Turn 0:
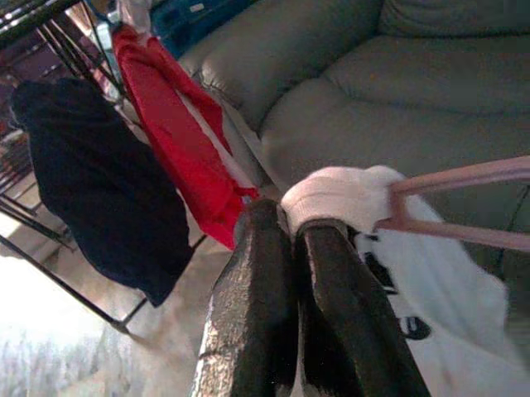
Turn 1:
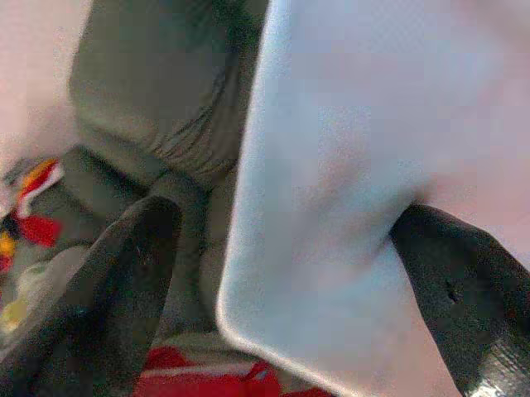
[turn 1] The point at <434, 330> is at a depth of 7.8 cm.
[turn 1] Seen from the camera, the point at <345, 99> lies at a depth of 7.6 cm.
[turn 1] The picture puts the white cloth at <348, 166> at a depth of 8.3 cm.
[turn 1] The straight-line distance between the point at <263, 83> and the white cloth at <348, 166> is 2.9 cm.
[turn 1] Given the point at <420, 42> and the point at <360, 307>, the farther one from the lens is the point at <360, 307>.
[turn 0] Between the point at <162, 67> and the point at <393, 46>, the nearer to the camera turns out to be the point at <162, 67>.
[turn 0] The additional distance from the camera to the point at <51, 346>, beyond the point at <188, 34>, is 15.9 cm.
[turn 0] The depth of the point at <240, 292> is 6.0 cm.
